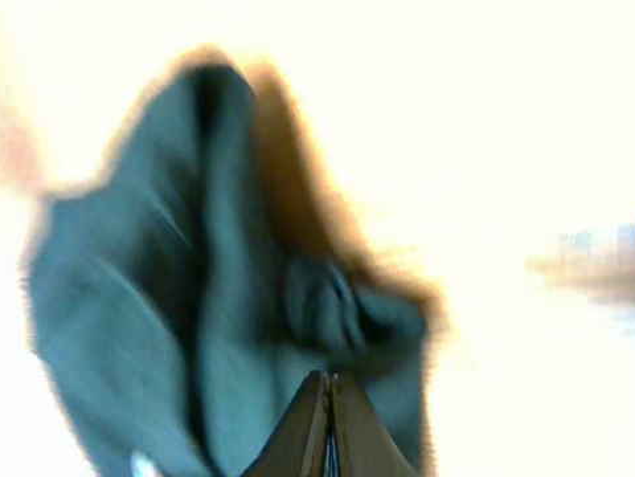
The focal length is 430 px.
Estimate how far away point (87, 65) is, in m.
0.212
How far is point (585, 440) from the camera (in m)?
0.108
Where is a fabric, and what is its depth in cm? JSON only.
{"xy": [191, 317], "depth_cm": 13.9}
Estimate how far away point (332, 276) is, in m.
0.139
